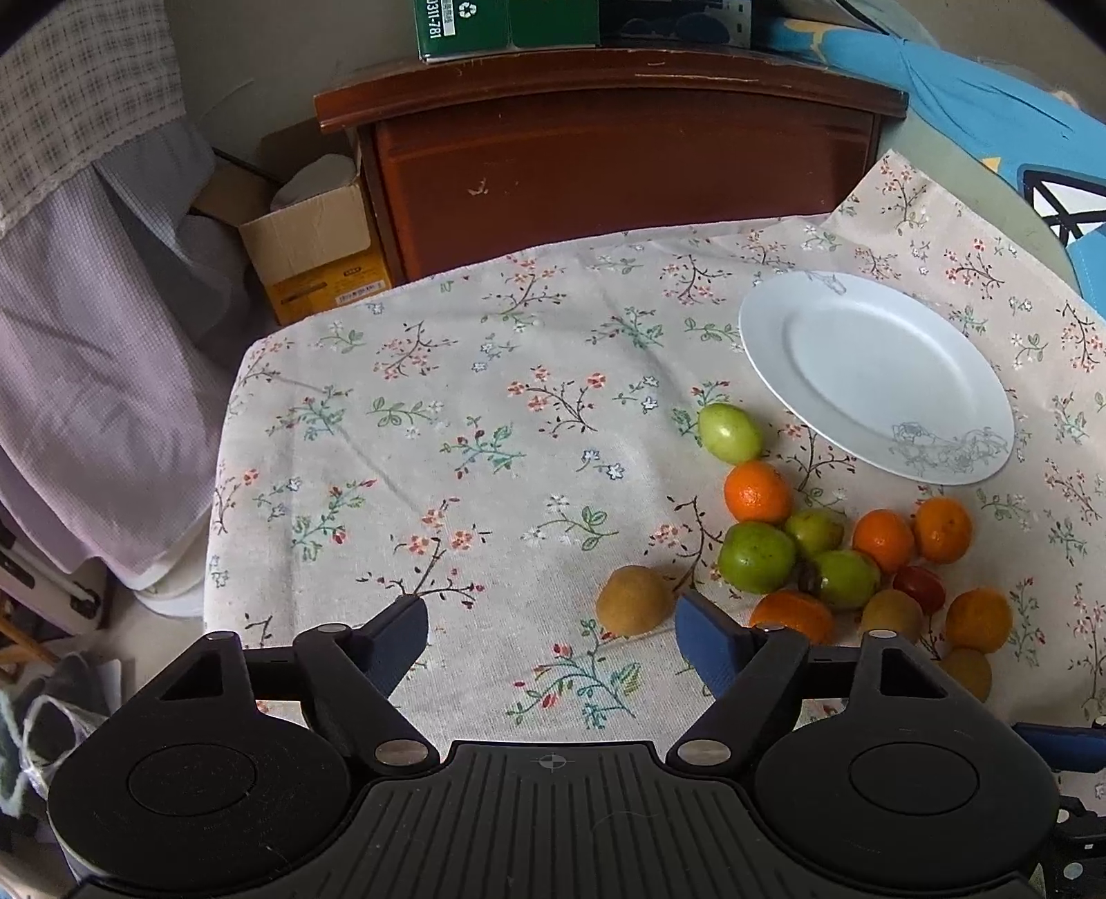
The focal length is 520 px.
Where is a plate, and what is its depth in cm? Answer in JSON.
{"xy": [865, 363], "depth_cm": 28.7}
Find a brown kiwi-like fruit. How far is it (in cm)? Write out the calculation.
Location: (635, 600)
Edges: (597, 617), (666, 583)
Span in pixels = √((666 - 597)² + (617 - 583)²) = 77 px
Physical span ≈ 2.9 cm
Distance = focal length × physical span / span in pixels = 520 × 2.9 / 77 = 19.6 cm
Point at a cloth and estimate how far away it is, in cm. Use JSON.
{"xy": [482, 438], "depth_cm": 26.7}
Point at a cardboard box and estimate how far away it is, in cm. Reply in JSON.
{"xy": [316, 257], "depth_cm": 42.8}
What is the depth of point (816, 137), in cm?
33.5
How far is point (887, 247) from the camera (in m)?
0.38
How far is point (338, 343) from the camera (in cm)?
32.8
